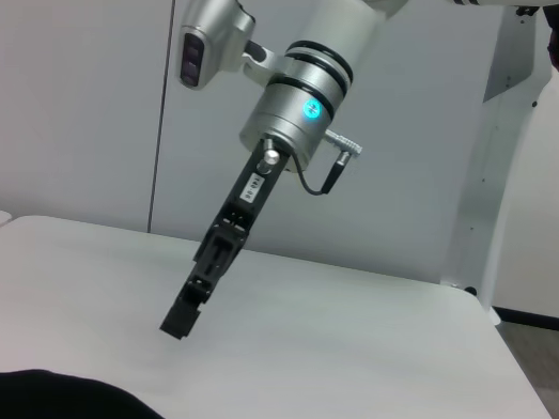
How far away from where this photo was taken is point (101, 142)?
0.784m

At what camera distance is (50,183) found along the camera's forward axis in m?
0.802

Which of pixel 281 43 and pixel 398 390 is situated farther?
pixel 281 43

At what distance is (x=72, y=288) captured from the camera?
611mm

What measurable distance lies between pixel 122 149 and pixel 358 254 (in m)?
0.315

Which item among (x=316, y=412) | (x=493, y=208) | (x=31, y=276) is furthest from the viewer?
(x=493, y=208)

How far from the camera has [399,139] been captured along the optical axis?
0.760 meters

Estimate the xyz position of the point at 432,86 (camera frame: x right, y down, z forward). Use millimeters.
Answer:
(172, -139, 743)

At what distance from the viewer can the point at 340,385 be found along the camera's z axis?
51.6 centimetres

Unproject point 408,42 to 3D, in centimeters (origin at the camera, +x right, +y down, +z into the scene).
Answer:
(14.3, -18.7, 73.2)

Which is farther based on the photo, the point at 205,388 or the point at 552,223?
the point at 552,223

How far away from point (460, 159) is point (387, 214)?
0.339ft

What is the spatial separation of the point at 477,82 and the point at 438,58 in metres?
0.051

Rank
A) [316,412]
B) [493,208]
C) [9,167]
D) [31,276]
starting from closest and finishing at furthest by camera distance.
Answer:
[316,412] → [31,276] → [9,167] → [493,208]

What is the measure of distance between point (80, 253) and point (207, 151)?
0.192 metres

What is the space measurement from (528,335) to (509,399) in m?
2.055

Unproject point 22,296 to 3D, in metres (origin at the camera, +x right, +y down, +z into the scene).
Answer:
(-0.230, 0.078, 0.579)

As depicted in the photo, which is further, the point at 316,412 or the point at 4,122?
the point at 4,122

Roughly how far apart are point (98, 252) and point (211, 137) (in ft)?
0.619

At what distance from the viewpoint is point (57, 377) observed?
1.423 ft

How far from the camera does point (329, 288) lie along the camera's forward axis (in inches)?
28.13

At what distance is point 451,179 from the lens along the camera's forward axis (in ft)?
2.522

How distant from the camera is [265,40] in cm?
73.9
